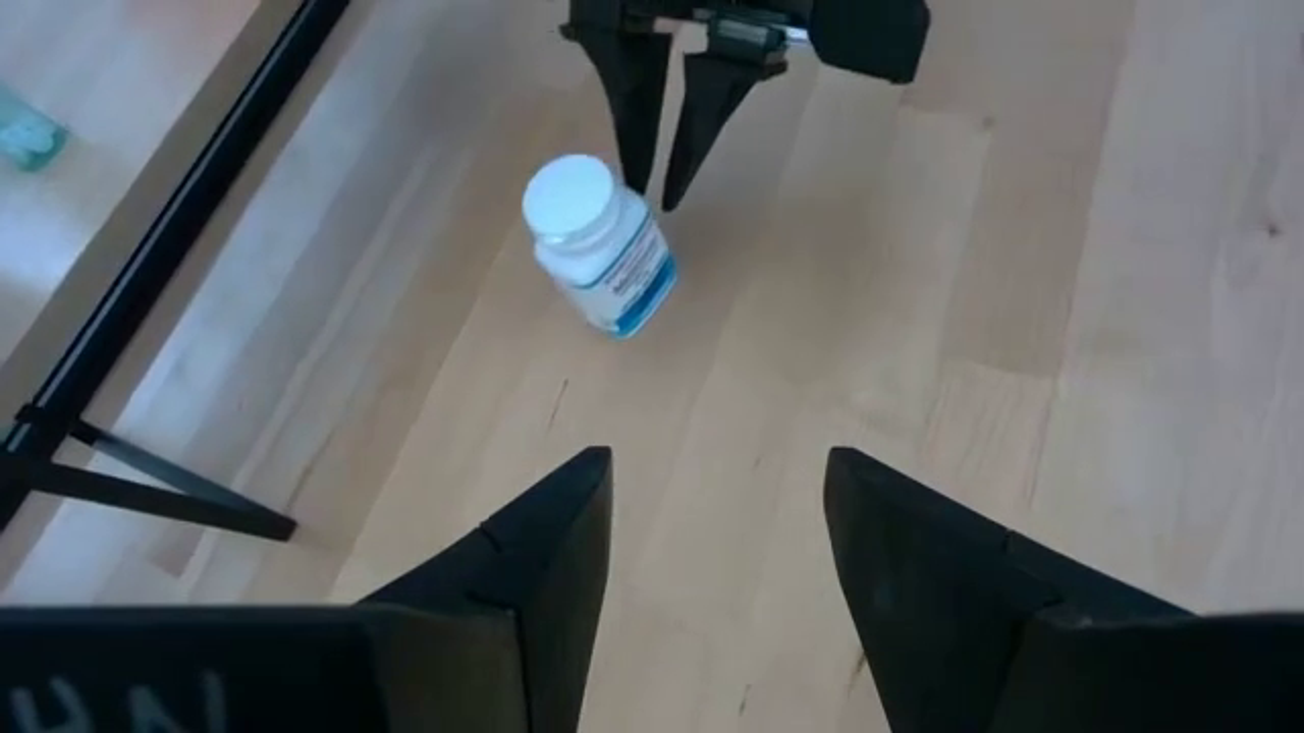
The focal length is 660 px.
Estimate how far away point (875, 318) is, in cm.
29.8
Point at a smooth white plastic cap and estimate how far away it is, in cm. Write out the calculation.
Pixel: (573, 184)
Edges: (527, 223), (608, 169)
Apparent span = √((608 − 527)² + (223 − 169)²) = 97 px
True span ≈ 3.9 cm
Depth = focal length × true span / apparent span = 660 × 3.9 / 97 = 26.5 cm
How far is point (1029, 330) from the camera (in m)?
0.276
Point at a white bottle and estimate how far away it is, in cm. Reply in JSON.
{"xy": [600, 243], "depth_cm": 26.6}
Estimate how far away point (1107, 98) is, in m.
0.308
